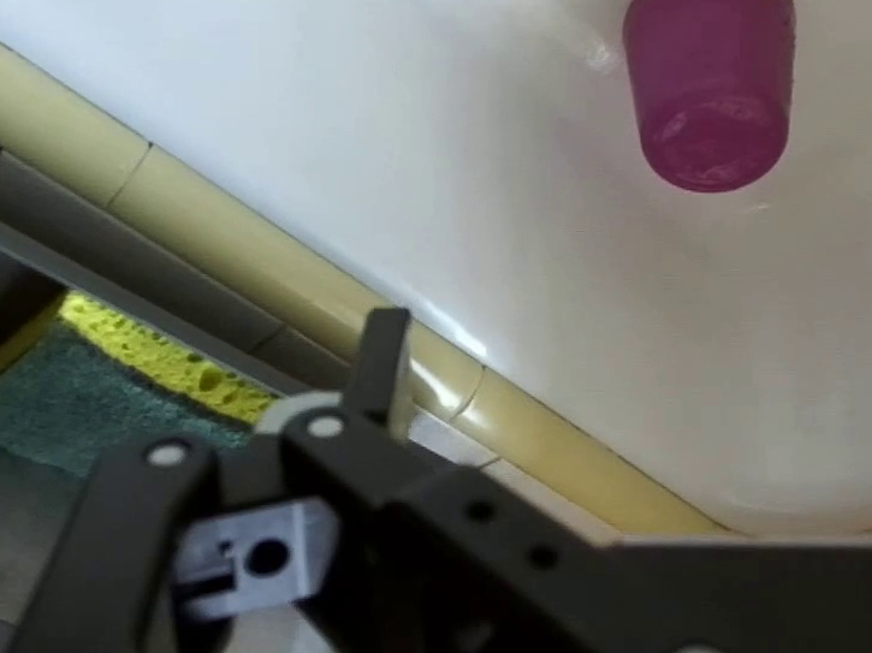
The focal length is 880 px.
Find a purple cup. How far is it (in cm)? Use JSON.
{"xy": [712, 73], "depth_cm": 33.8}
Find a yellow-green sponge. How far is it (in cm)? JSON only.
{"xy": [110, 389], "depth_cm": 23.8}
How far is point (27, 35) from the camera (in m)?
0.273
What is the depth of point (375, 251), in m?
0.331
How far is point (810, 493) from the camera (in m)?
0.414
